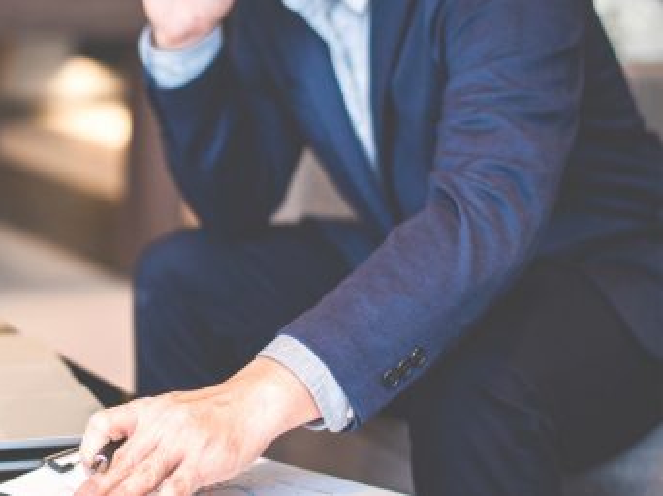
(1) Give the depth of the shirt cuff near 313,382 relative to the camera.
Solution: 1.58 m
